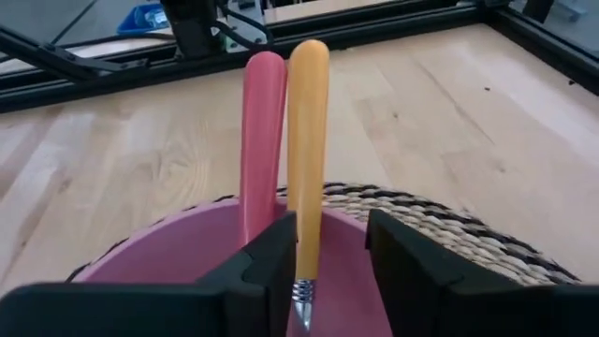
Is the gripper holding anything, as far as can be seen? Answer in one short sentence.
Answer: No, its black fingers are open and nothing is clearly gripped between them.
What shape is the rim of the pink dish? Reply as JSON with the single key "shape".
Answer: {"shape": "round"}
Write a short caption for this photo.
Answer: Robot gripper above colorful-handled utensils
does the gripper's pointing line pass within 0.5 inches of the orange-handled utensil at (306, 140)
Answer: no
